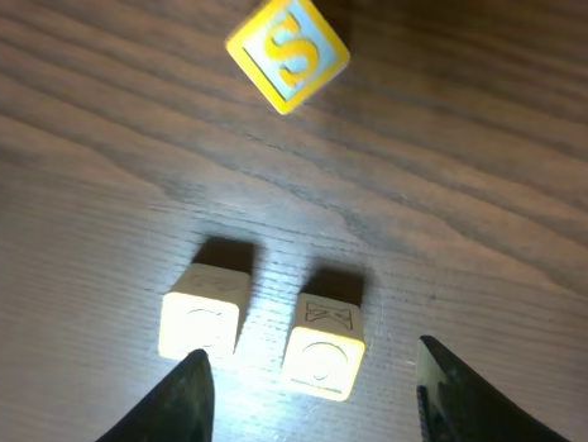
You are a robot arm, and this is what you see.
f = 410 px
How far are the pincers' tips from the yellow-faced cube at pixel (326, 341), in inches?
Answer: Straight-line range from the fingertips to the yellow-faced cube at pixel (326, 341): 2.7 inches.
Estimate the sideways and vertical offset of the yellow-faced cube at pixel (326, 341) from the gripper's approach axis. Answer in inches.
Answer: The in-plane displacement from the gripper axis to the yellow-faced cube at pixel (326, 341) amounts to 0.4 inches to the right and 1.5 inches down.
